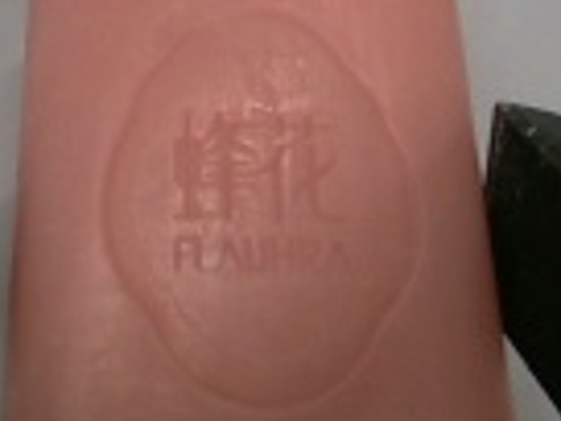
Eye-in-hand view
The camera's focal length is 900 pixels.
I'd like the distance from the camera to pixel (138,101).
Approx. 86 mm

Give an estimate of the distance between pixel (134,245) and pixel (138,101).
Approx. 15 mm

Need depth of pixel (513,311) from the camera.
Approx. 95 mm

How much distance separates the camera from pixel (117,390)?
Approx. 76 mm

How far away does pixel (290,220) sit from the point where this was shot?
Approx. 83 mm

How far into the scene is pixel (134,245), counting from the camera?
Approx. 80 mm

